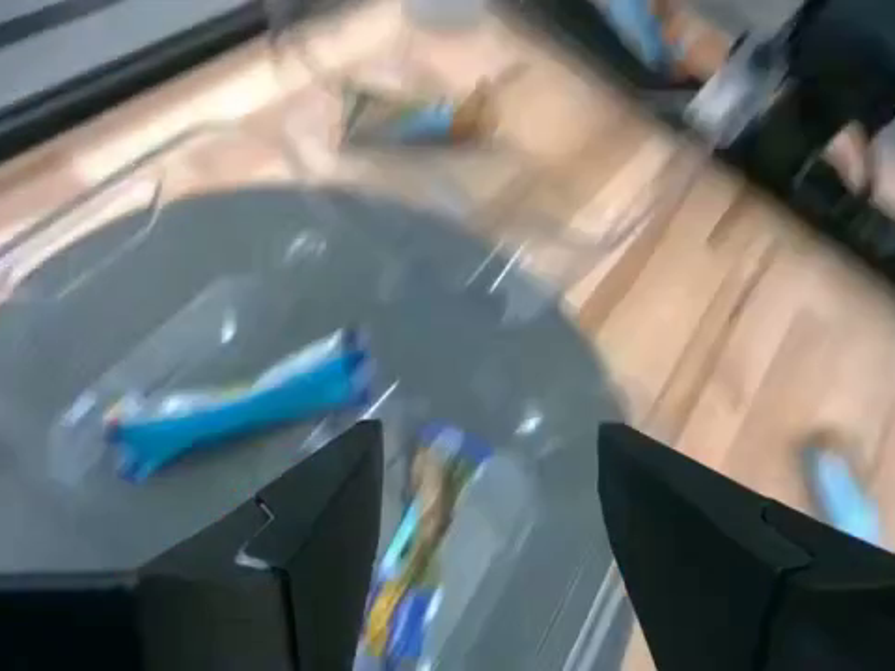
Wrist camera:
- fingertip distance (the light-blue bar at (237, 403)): 20.9 centimeters.
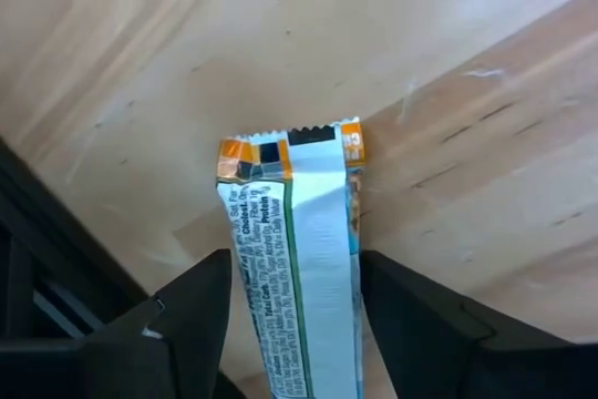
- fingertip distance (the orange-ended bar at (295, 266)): 1.5 centimeters.
